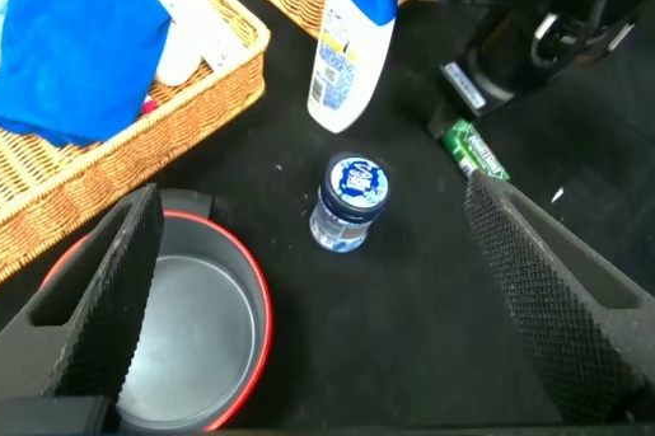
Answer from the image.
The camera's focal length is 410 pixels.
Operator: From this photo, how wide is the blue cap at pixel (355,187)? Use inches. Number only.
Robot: 1.8
